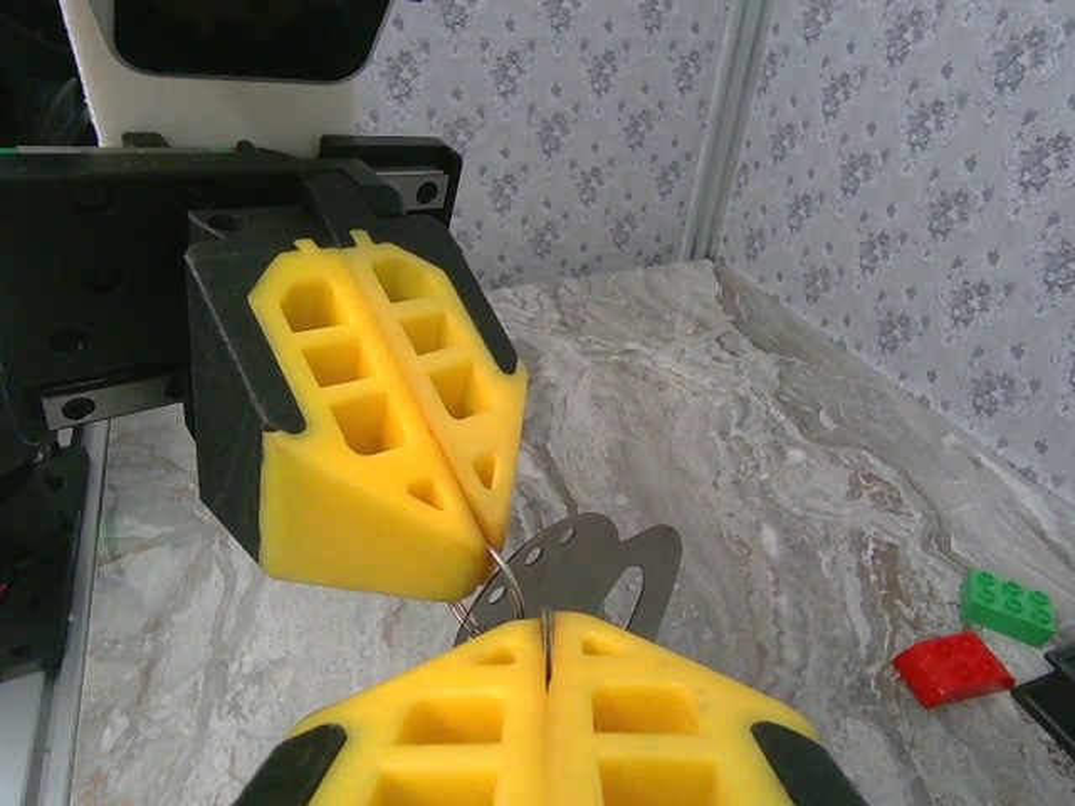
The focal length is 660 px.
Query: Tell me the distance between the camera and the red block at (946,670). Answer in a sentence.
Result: It's roughly 38.8 centimetres from the lens.
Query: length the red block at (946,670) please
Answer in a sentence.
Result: I'd put the red block at (946,670) at 5.5 centimetres.
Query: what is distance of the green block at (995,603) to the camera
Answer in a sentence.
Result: The depth is 43.0 centimetres.
